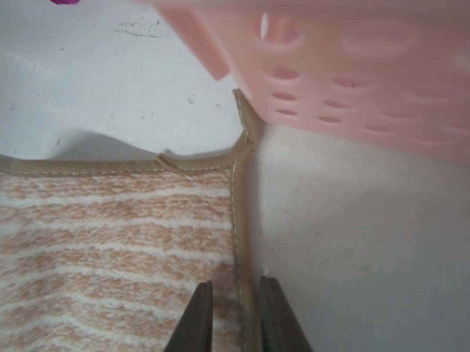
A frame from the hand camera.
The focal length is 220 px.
EE vertical move in image to aim at the brown edging at (x=235, y=159) ... Up.
the brown edging at (x=235, y=159) distance along gripper axis ... 3.6 cm.
